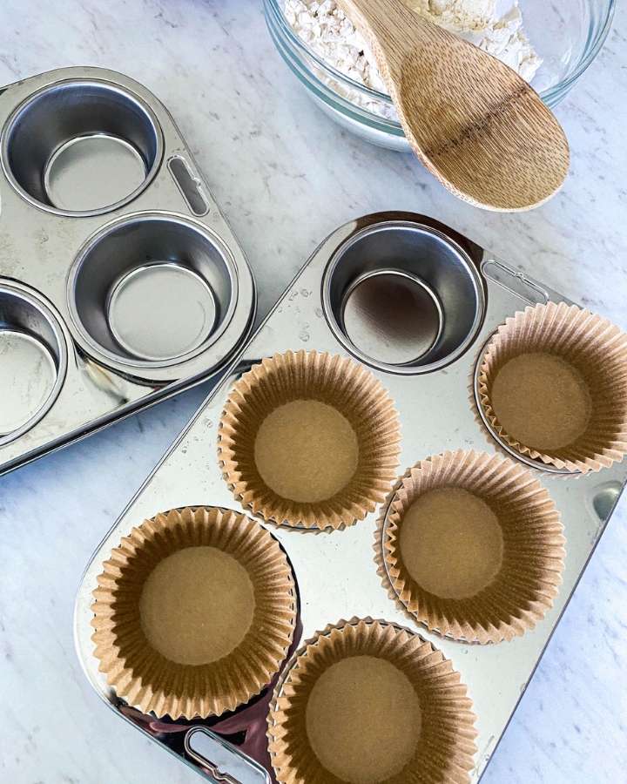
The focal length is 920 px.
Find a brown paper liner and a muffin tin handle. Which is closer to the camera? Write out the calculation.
Brown paper liner: pixel (171, 676), depth ≈ 32.0 cm
Muffin tin handle: pixel (515, 282), depth ≈ 36.5 cm
Comparison: 32.0 < 36.5
Answer: brown paper liner
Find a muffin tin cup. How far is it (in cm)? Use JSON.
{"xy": [152, 291], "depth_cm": 37.8}
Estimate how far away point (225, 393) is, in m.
0.339
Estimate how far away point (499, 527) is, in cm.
35.4
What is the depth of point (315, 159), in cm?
39.9
